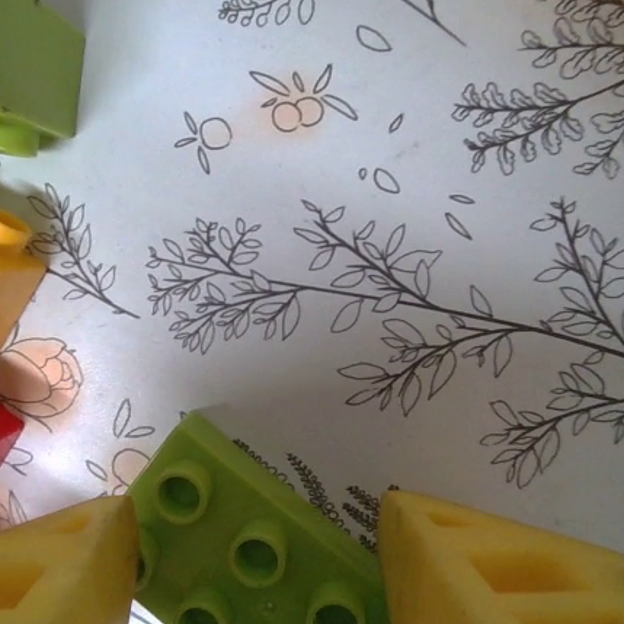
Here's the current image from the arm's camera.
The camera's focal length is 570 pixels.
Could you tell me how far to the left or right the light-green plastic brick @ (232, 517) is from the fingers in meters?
0.004 left
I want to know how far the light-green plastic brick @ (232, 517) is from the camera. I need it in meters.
0.095
